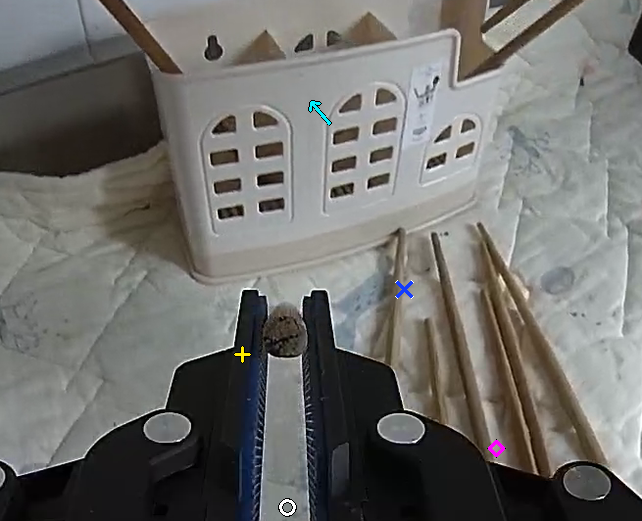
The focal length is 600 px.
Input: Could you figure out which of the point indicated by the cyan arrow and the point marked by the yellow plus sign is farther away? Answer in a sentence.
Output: Out of the point indicated by the cyan arrow and the point marked by the yellow plus sign, the one further from the camera is the point indicated by the cyan arrow.
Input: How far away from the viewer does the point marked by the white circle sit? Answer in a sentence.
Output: The estimated depth of the point marked by the white circle from the camera is 26.3 centimeters.
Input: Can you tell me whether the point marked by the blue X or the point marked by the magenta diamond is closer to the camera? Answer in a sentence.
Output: Looking at the point marked by the blue X and the point marked by the magenta diamond, what sits nearer the lens is the point marked by the magenta diamond.
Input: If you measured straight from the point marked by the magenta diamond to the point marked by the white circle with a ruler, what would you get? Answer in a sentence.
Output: As the crow flies, the point marked by the magenta diamond to the point marked by the white circle is 10.4 centimeters.
